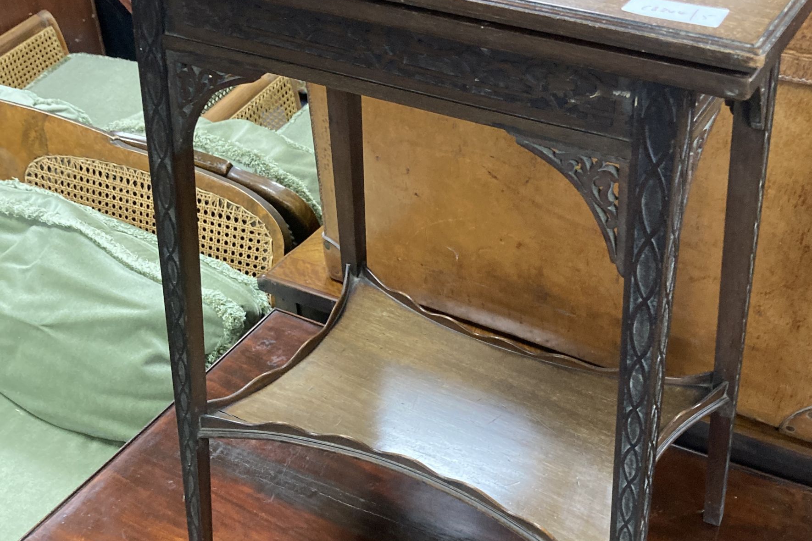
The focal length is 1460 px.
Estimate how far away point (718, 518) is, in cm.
148.5
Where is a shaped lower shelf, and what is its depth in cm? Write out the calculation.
Location: (462, 419)
Edges: (213, 402), (659, 451)
Span in the image = sqrt((659 - 213)**2 + (451 - 402)**2) = 449 px
Actual span ~ 45.4 cm
Distance = focal length * actual span / span in the image = 1460 * 45.4 / 449 = 147.6 cm
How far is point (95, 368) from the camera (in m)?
1.785
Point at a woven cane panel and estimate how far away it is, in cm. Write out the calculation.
Location: (136, 208)
Edges: (31, 162), (272, 250)
Span in the image = sqrt((272 - 31)**2 + (250 - 162)**2) = 257 px
Actual span ~ 36.5 cm
Distance = focal length * actual span / span in the image = 1460 * 36.5 / 257 = 207.4 cm
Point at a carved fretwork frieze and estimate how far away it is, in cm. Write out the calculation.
Location: (415, 58)
Edges: (174, 6), (628, 110)
Span in the image = sqrt((628 - 174)**2 + (110 - 6)**2) = 466 px
Actual span ~ 37.1 cm
Distance = focal length * actual span / span in the image = 1460 * 37.1 / 466 = 116.2 cm
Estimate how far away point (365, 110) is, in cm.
155.8
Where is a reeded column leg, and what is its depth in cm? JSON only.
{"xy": [639, 369], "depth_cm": 117.4}
